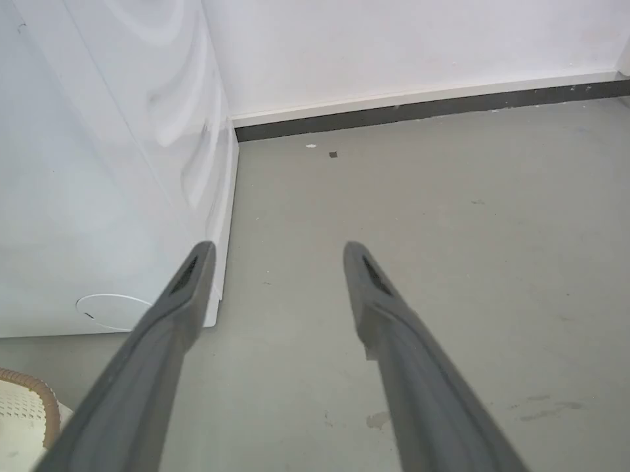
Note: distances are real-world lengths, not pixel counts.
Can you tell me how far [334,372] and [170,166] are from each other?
0.337 meters

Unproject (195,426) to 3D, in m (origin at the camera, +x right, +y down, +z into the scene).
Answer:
(-0.154, 0.246, 0.397)

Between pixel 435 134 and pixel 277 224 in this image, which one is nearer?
pixel 277 224

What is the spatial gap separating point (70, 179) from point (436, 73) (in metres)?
0.735

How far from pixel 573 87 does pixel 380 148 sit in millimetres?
465

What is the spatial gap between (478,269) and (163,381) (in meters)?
0.552

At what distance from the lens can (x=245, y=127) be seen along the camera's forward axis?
76.4 cm

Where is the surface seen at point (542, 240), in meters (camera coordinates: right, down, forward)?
(0.367, 0.007, 0.565)

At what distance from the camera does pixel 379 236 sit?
58.6 centimetres

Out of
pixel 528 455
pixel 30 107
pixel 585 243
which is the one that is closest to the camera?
pixel 30 107

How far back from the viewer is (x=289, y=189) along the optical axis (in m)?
0.675

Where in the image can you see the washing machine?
[51,163]

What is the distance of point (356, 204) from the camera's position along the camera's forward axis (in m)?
0.639

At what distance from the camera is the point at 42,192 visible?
0.767 feet

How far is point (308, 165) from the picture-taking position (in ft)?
2.372

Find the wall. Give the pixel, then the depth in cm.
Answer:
[379, 46], 66.6 cm

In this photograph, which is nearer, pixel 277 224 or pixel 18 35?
pixel 18 35

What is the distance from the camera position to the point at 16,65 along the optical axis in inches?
6.36

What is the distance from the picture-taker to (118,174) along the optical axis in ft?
0.764
